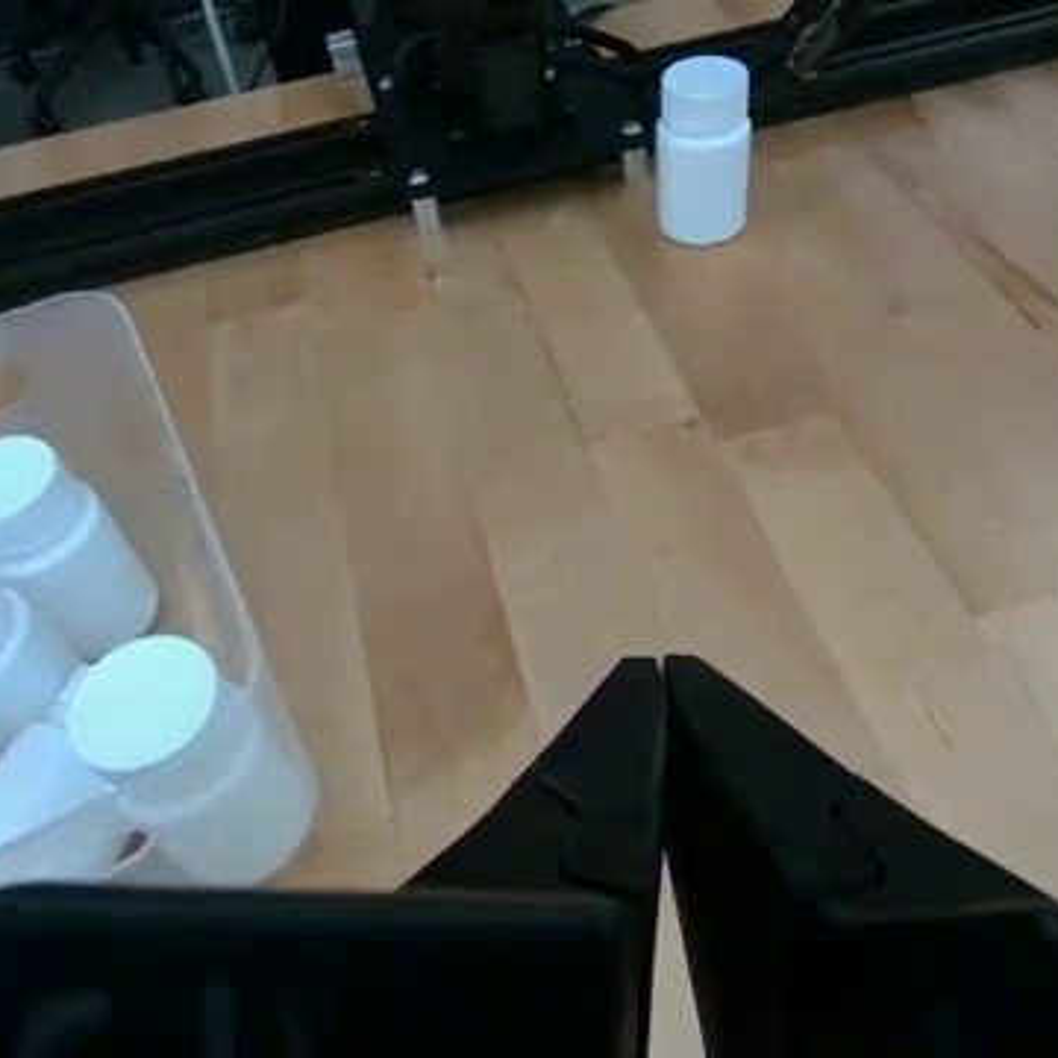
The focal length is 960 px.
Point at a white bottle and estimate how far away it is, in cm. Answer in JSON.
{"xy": [700, 142], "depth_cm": 39.7}
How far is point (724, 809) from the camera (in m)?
0.073
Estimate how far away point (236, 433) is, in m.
0.387
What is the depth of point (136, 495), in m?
0.371
